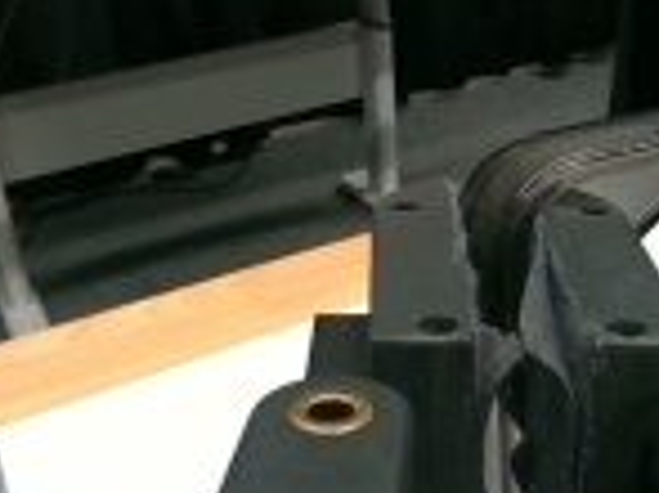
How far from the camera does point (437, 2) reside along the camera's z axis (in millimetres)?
2367

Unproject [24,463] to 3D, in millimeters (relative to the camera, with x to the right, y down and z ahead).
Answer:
(-118, 85, 387)

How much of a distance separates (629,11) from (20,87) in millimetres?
1121

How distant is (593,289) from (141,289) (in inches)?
69.25

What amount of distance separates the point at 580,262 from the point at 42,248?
1970 mm

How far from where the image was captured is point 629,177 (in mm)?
116

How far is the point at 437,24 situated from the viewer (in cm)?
239.1

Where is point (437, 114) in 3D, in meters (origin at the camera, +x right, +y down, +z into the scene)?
(0.269, -0.322, 2.395)

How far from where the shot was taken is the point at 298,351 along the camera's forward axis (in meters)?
0.441

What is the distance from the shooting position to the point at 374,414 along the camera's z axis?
0.076m

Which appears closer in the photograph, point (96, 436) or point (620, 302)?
point (620, 302)

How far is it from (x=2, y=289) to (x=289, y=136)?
2.881 ft

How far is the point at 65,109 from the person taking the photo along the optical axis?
173.4 cm

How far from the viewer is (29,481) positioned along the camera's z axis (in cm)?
37.8

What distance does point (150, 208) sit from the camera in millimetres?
2111

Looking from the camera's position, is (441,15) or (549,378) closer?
(549,378)

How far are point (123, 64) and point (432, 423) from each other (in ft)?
6.547

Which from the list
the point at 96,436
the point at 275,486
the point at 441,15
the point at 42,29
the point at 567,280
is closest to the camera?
the point at 275,486

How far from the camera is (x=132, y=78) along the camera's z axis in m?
1.767

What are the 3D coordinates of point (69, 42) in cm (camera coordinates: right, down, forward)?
(-48.7, -38.5, 193.2)

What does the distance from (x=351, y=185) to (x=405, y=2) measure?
53.8 centimetres

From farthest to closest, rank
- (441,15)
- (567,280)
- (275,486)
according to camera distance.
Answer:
(441,15) > (567,280) > (275,486)

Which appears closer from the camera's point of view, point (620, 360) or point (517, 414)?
point (620, 360)
